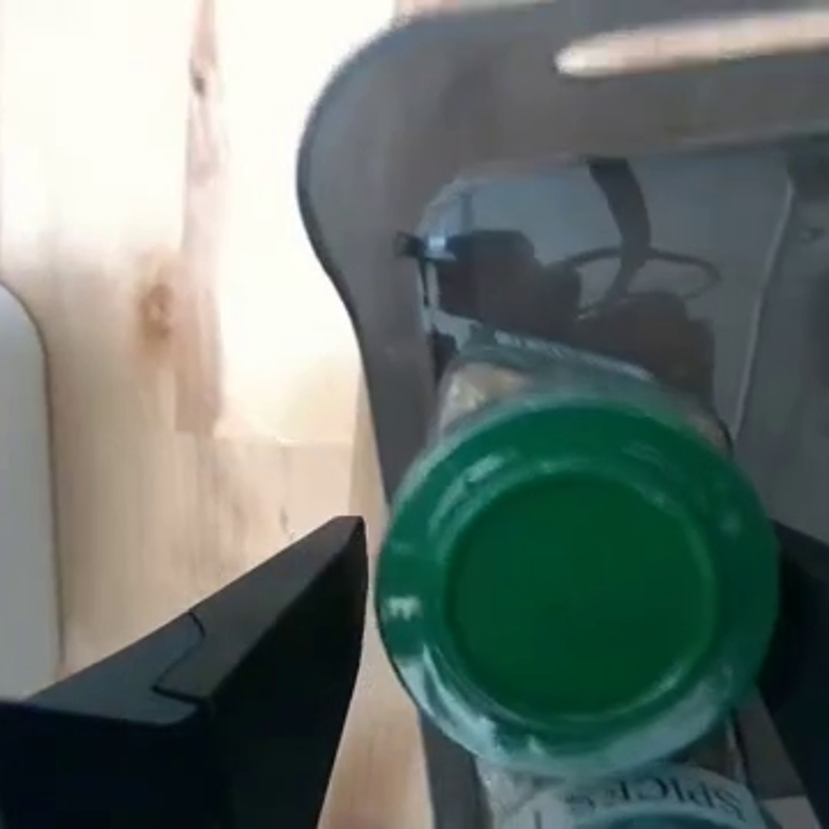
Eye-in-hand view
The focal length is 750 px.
**Judging by the image, how wide do you think the green lid seen at (576,588) is?
(a) 2.1 cm (b) 4.1 cm (c) 14.5 cm (d) 7.7 cm**
b

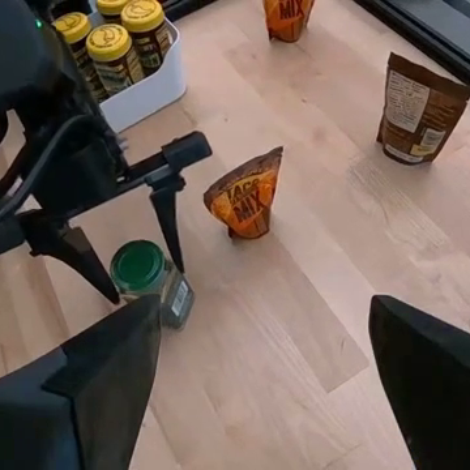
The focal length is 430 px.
**Judging by the image, how wide do you think the brown packet seen at (427,99) is?
(a) 6.8 cm (b) 3.5 cm**
a

